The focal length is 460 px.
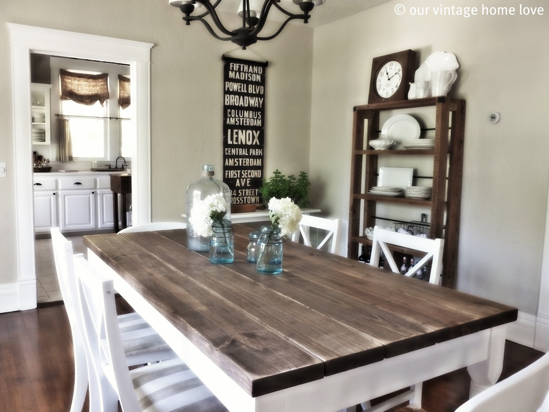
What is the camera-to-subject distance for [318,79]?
14.9 ft

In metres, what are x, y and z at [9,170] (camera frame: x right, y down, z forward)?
(-1.91, -0.26, 3.34)

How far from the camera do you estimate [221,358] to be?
40.6 inches

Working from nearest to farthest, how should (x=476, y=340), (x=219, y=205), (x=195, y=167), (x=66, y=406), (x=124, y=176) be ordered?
(x=476, y=340) < (x=219, y=205) < (x=66, y=406) < (x=195, y=167) < (x=124, y=176)

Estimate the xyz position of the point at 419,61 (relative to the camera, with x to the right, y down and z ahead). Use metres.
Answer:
(1.10, -1.09, 3.53)

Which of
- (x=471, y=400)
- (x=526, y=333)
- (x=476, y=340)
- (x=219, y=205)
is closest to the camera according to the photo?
(x=471, y=400)

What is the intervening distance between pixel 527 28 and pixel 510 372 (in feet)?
6.68

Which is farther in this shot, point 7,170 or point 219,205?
point 7,170

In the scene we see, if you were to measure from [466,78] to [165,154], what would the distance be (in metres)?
2.40

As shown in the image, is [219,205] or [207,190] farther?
[207,190]

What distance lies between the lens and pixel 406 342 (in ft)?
3.72

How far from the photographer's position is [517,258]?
9.71 feet

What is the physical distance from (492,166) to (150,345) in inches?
95.9

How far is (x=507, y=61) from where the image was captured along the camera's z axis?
116 inches

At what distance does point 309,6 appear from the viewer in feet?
6.73

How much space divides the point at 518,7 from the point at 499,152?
35.5 inches

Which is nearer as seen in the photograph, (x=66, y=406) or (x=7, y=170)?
(x=66, y=406)

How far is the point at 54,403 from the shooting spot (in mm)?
2156

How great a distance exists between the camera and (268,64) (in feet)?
14.4

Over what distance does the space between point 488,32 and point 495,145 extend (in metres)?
0.74

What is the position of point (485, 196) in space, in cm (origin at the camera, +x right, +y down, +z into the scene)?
(142, -6, 311)

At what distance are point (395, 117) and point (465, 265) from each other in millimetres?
1234

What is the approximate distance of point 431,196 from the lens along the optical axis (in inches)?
128
